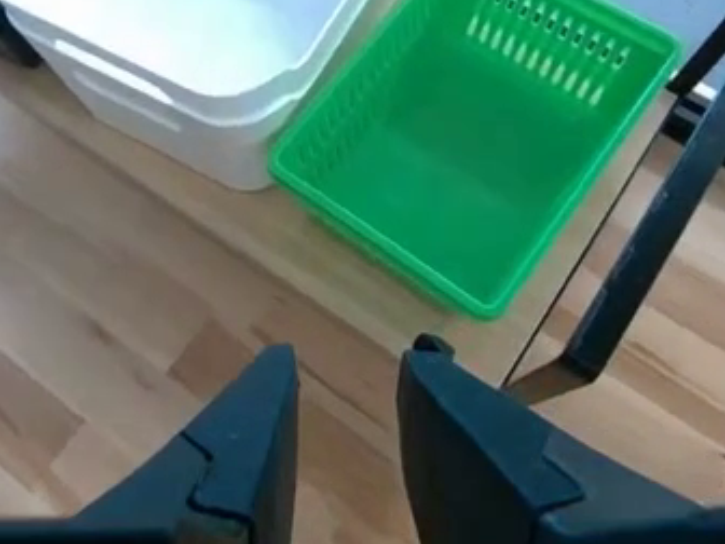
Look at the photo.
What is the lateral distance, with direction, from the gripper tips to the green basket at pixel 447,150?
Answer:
Right: 71 millimeters
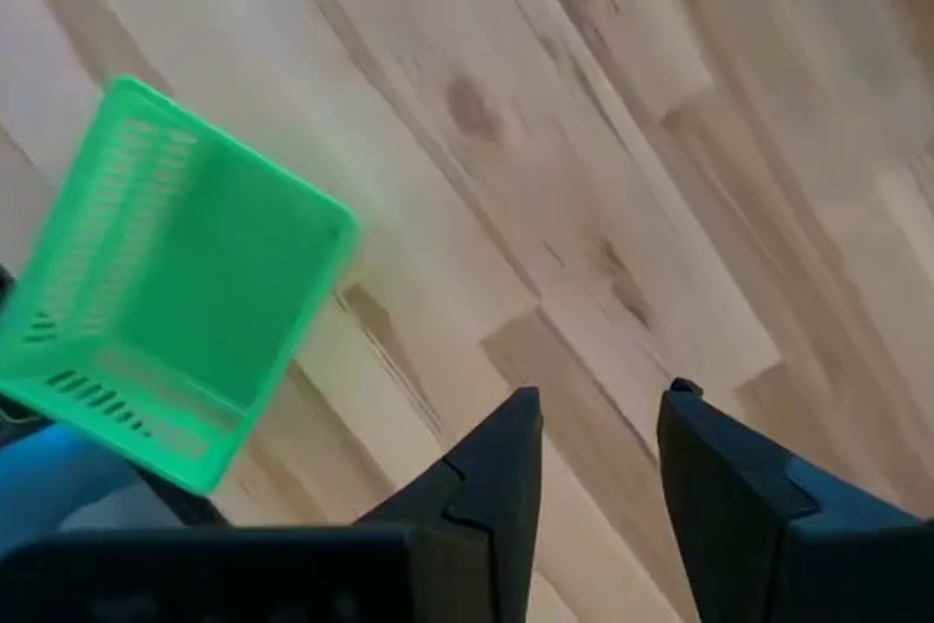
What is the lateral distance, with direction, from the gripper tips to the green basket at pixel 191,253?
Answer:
Left: 197 millimeters
